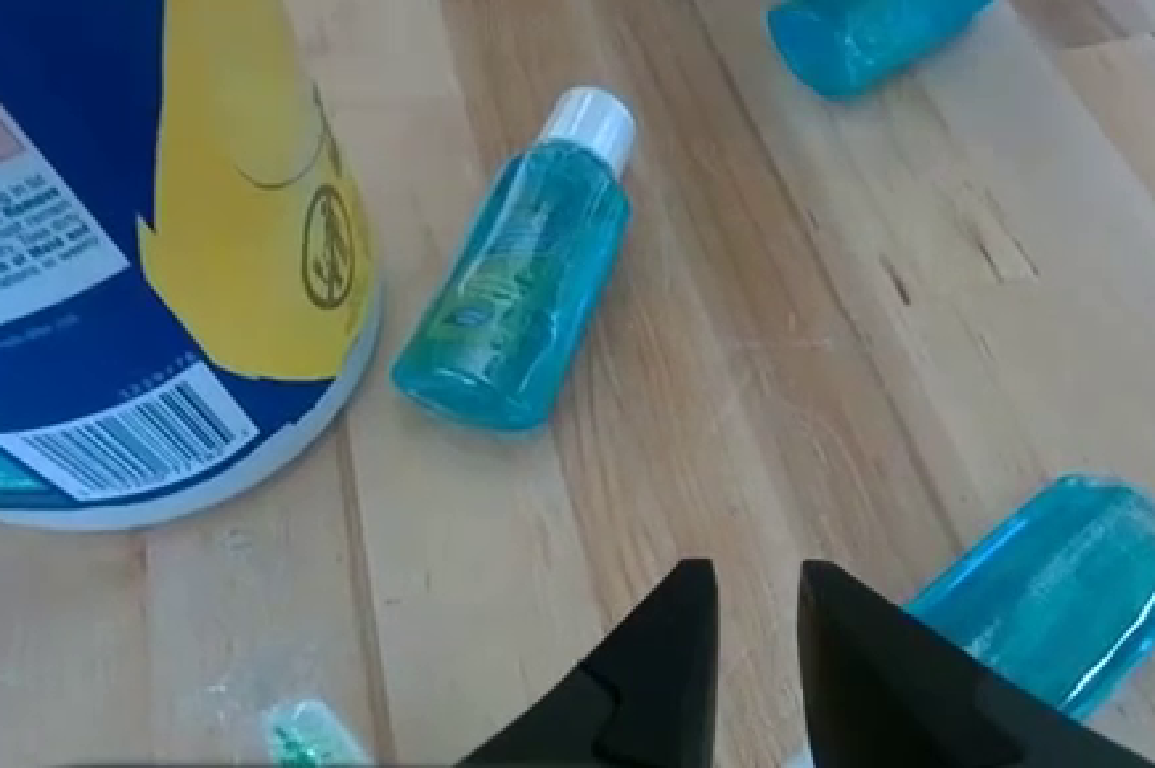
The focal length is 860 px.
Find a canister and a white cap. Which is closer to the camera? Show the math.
Canister: at (70, 210), depth ≈ 11.4 cm
White cap: at (594, 128), depth ≈ 21.1 cm
Depths: 11.4 < 21.1
Closer: canister
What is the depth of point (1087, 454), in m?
0.196
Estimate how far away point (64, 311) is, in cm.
12.4
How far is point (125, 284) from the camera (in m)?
0.127
